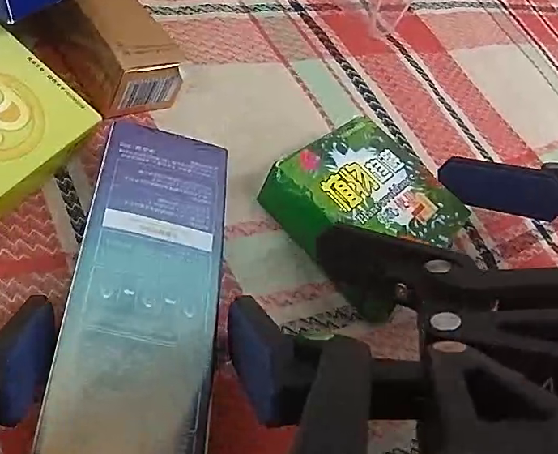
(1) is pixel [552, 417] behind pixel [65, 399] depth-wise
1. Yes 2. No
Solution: 2
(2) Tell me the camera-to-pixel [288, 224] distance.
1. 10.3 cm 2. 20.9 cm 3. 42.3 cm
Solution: 2
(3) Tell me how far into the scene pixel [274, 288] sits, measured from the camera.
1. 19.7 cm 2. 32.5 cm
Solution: 1
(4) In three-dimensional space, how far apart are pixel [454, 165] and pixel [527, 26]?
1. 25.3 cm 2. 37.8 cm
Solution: 1
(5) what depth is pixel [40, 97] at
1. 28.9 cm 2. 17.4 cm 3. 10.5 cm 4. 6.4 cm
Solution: 2
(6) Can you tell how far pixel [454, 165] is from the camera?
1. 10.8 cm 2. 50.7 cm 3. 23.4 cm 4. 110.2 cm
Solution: 3
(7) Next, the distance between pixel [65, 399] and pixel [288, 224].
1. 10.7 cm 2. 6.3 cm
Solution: 1
